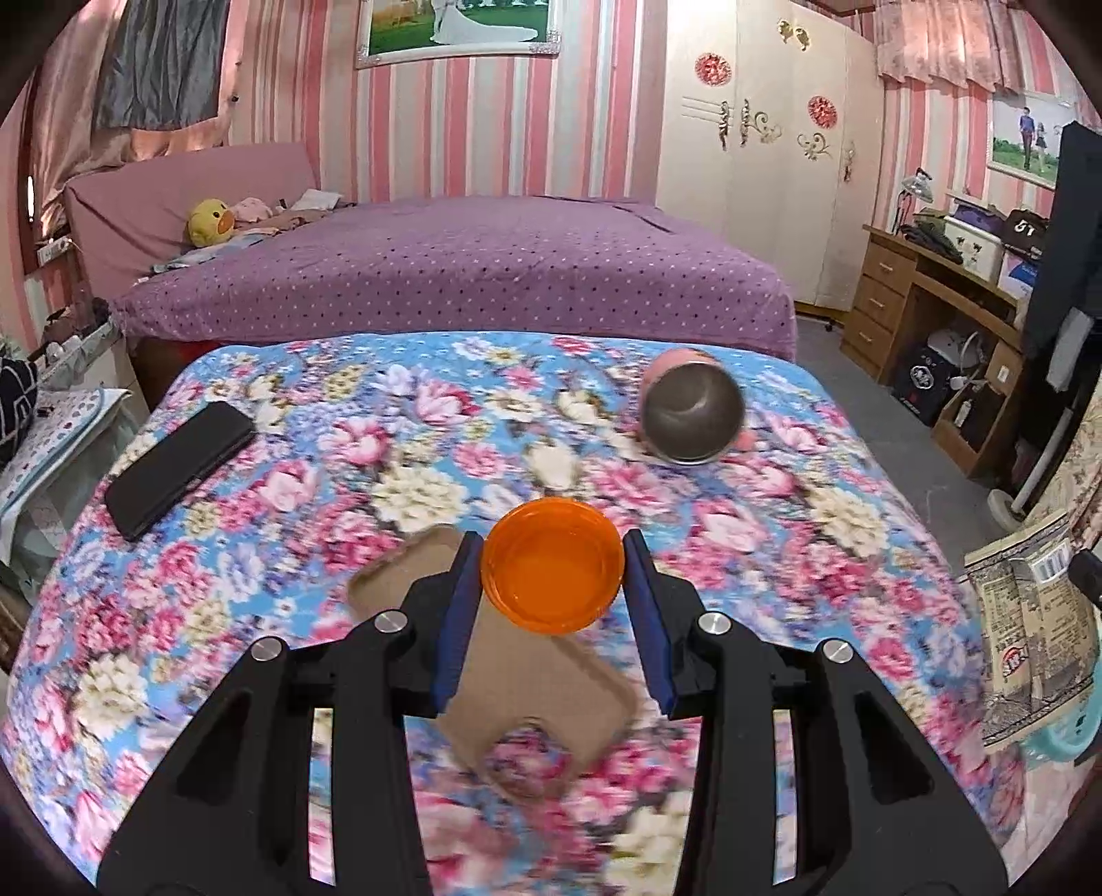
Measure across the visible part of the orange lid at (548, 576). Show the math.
True span ~ 3.9 cm
Endpoints: (536, 632), (566, 498)
Span in the image = sqrt((566 - 536)**2 + (632 - 498)**2) = 137 px
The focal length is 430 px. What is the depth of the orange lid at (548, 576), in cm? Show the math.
Depth = focal length * true span / span in the image = 430 * 3.9 / 137 = 12.2 cm
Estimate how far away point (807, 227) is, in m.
2.03
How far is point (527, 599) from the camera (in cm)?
11.0
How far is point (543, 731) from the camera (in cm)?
15.1
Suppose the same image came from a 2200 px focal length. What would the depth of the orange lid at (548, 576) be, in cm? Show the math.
Depth = focal length * true span / span in the image = 2200 * 3.9 / 137 = 62.6 cm
